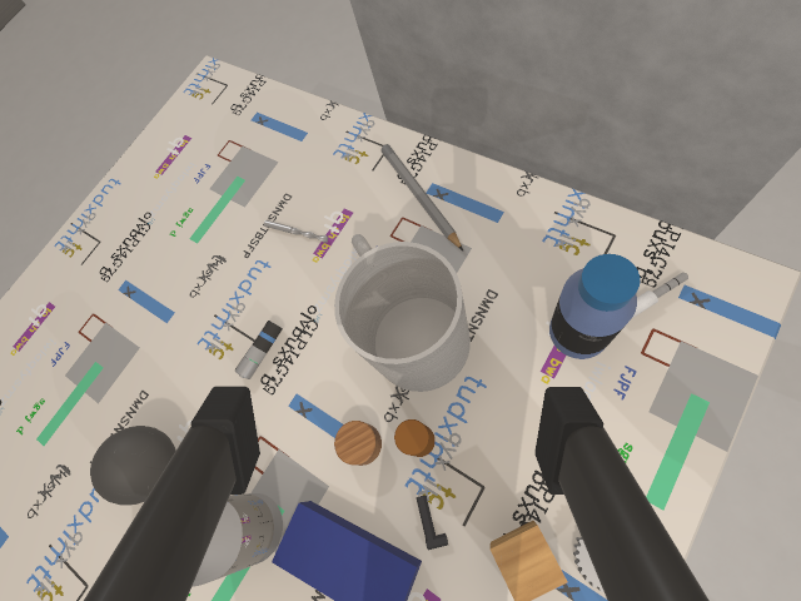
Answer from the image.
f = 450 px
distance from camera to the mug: 15 inches
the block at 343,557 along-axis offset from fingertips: 4 inches
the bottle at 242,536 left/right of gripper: left
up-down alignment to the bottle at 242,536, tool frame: 7 inches down
